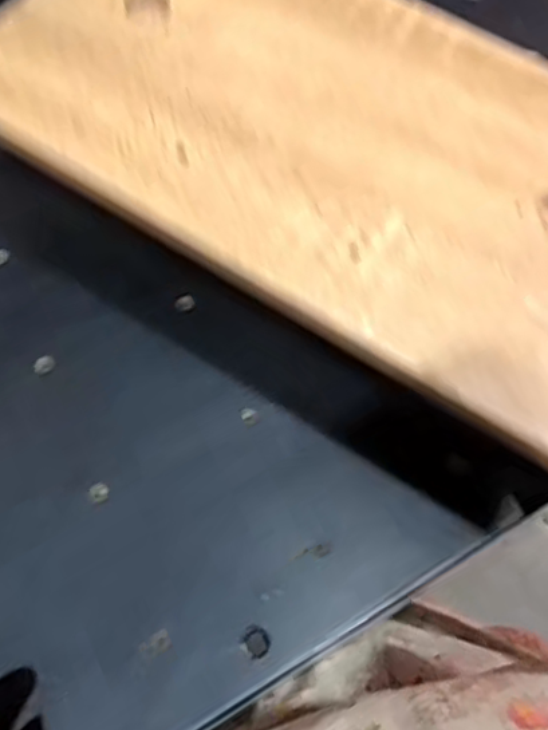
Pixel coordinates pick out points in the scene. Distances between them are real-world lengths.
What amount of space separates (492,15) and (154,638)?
19.40 inches

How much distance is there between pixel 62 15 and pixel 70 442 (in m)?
0.225

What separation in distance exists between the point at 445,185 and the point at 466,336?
0.079 metres

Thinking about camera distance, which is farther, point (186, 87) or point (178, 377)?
point (178, 377)

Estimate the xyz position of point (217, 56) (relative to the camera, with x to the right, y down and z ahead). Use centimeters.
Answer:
(-3.0, -16.2, 38.8)

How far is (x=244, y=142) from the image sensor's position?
0.371 m

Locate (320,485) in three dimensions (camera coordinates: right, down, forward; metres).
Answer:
(0.024, 0.057, 0.412)

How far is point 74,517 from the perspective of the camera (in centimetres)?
39.2

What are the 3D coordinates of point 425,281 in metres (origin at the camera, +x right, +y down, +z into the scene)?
(0.068, -0.039, 0.352)

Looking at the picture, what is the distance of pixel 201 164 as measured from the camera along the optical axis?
1.198 ft

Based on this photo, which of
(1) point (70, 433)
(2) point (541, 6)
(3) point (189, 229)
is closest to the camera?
(3) point (189, 229)

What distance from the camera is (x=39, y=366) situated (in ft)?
1.381

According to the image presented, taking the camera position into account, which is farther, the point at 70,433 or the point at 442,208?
the point at 70,433

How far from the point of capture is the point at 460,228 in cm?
36.3

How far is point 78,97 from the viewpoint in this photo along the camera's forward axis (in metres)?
0.375

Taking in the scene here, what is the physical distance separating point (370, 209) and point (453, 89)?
0.090 m

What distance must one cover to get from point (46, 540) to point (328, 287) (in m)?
0.178

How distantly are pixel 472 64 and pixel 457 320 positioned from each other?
0.501ft

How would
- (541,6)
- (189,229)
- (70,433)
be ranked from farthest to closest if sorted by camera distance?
(541,6), (70,433), (189,229)

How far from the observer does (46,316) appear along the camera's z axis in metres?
0.435

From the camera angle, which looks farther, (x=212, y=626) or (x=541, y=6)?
(x=541, y=6)

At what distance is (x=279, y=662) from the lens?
379 millimetres

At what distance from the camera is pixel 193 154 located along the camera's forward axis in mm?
367
